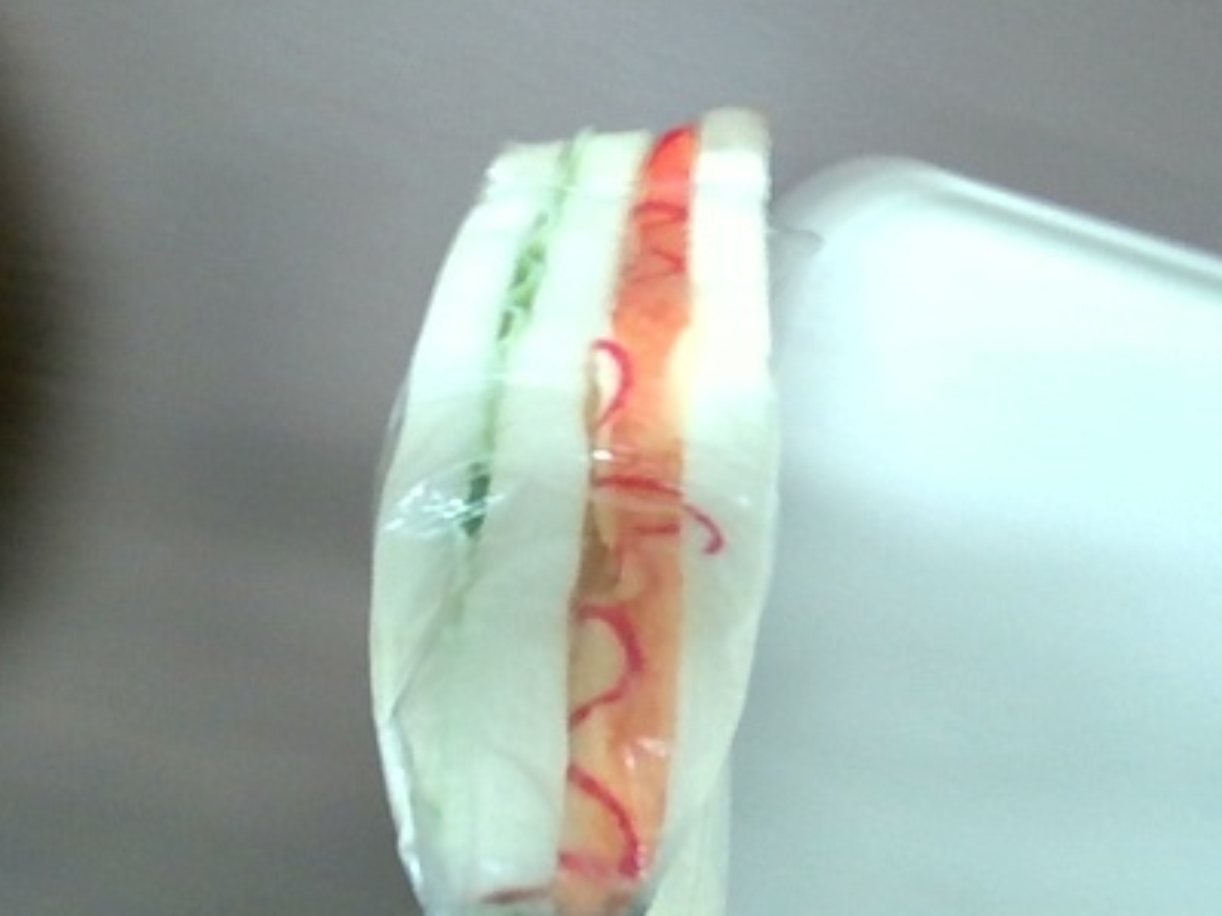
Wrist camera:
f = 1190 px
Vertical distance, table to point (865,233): 0.0 cm
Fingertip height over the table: 14.9 cm
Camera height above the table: 30.0 cm
